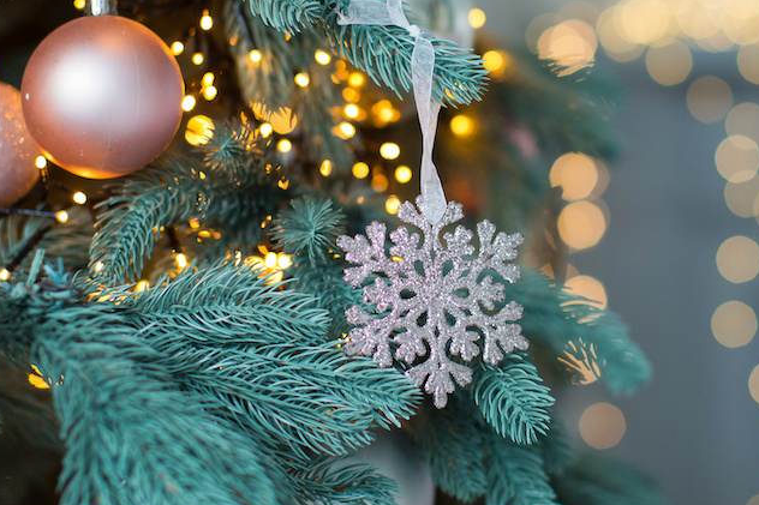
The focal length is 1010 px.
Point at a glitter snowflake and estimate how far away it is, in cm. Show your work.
Pixel: (434, 298)
Edges: (374, 222), (491, 364)
Apparent size = √((491 - 374)² + (364 - 222)²) = 184 px
Physical size ≈ 8.8 cm
Depth = focal length × physical size / apparent size = 1010 × 8.8 / 184 = 48.3 cm
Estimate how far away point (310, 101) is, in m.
0.572
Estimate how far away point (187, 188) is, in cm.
51.5
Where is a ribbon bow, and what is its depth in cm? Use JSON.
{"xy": [417, 82], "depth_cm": 45.7}
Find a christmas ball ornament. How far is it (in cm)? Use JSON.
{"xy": [102, 95], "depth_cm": 47.0}
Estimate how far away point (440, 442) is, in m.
0.530
